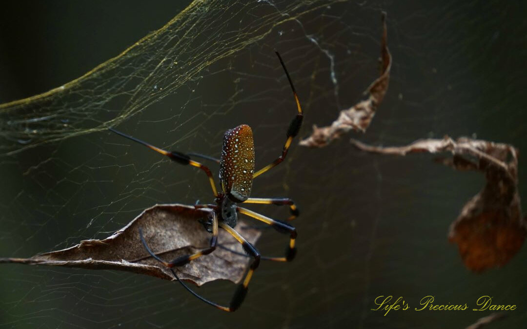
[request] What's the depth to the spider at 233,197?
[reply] approx. 0.20 metres
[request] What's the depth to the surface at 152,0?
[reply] approx. 0.24 metres
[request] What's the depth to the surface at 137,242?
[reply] approx. 0.17 metres
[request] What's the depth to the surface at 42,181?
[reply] approx. 0.21 metres
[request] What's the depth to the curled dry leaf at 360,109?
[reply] approx. 0.21 metres
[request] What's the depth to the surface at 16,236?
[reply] approx. 0.20 metres
